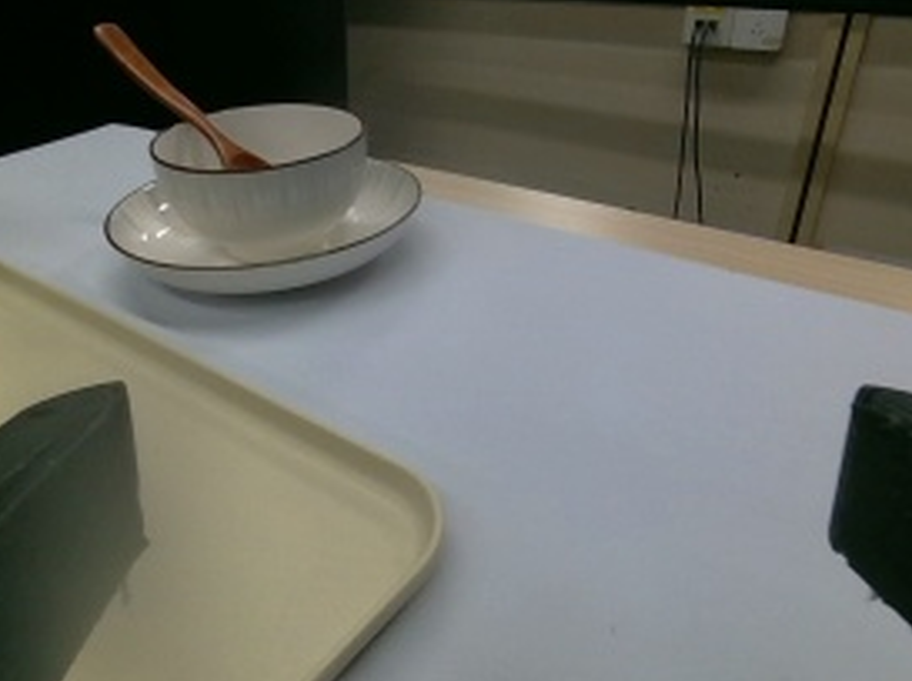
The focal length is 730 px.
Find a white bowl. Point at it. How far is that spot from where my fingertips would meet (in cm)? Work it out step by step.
Where the fingertips would meet: pixel (473, 402), depth ≈ 11.2 cm
White bowl: pixel (268, 211), depth ≈ 35.8 cm
Ahead = object depth - fingertip depth = 35.8 - 11.2 = 24.6 cm
Right of the fingertips ≈ -8.2 cm
Down from the fingertips ≈ -7.9 cm
Total distance = √(ahead² + right² + down²) = √(24.6² + (-8.2)² + (-7.9)²) = 27.1 cm
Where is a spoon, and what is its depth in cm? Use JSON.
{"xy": [228, 151], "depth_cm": 41.4}
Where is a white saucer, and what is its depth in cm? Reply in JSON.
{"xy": [285, 272], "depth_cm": 35.4}
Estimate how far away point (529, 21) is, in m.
1.522
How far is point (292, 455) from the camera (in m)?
0.271
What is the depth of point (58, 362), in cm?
33.2
